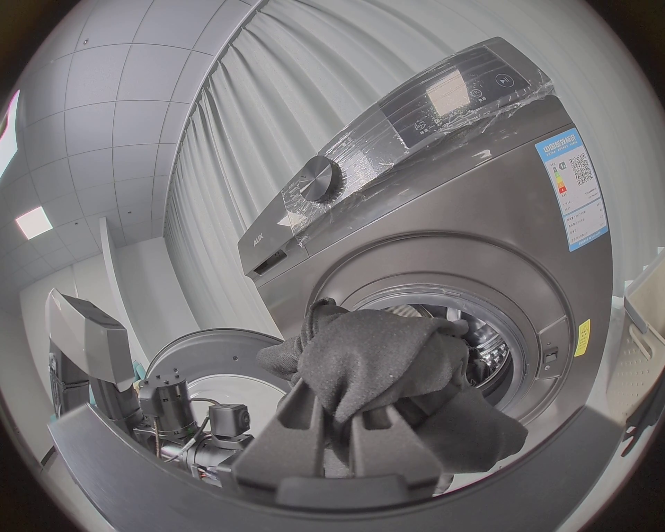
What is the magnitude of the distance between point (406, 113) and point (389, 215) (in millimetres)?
112

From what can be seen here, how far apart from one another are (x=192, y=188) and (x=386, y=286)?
7.881 ft

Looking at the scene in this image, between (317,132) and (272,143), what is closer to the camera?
(317,132)

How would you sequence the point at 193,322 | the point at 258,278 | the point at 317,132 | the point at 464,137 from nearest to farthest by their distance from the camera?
the point at 464,137, the point at 258,278, the point at 317,132, the point at 193,322

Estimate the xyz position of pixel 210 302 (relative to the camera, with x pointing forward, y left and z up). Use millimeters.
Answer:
(2083, 1621, -482)

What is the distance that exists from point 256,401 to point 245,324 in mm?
1538

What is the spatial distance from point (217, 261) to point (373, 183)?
1.853 m

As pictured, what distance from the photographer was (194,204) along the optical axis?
169.8 cm

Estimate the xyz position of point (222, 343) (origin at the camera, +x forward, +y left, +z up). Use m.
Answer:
(0.279, 0.200, -0.141)

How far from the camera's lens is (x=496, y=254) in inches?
5.71

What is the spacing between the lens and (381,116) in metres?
0.159

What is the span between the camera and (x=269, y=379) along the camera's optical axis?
0.971 ft

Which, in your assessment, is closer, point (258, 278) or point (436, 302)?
point (436, 302)

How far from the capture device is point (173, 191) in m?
2.213

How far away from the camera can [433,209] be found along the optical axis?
0.164m

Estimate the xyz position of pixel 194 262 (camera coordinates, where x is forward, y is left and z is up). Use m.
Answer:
(2.103, 1.892, 0.046)

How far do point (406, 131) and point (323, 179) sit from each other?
0.350 feet

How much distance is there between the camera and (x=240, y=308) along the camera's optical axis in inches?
61.13

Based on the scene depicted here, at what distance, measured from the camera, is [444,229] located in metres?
0.165

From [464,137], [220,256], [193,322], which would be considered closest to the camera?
[464,137]

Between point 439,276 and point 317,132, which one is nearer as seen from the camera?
point 439,276

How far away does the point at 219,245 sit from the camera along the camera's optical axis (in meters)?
1.489

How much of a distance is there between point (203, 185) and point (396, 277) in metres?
1.989
